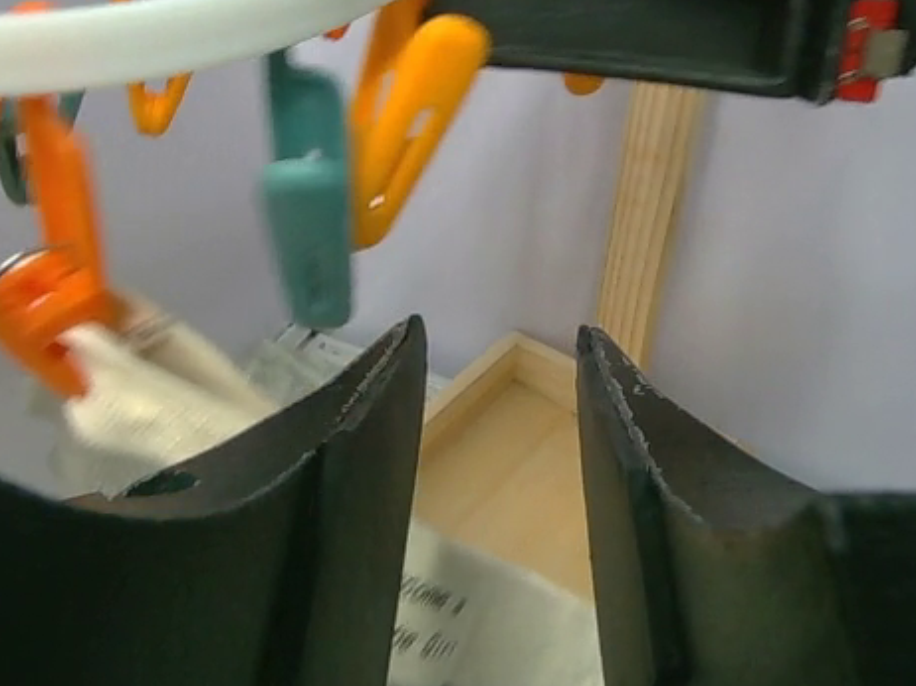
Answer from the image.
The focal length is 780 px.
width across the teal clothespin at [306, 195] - 16 millimetres
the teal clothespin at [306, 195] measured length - 52 millimetres
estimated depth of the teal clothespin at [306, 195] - 142 millimetres
